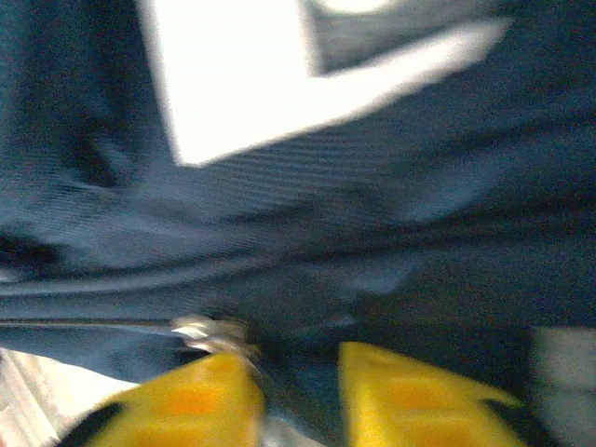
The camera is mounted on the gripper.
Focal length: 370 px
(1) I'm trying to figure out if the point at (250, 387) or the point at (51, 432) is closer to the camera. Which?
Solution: The point at (250, 387) is nearer the lens.
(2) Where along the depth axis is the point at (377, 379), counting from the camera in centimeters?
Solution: It's about 7.1 cm away.
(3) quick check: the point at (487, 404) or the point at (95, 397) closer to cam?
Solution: Pretty sure it's the point at (487, 404).
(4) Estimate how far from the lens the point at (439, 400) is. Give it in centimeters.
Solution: I'd say 6.9 cm.
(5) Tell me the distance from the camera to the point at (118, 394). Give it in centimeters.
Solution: That's 6.7 cm.
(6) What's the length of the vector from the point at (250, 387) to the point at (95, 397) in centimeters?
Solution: Roughly 26.0 cm in a straight line.
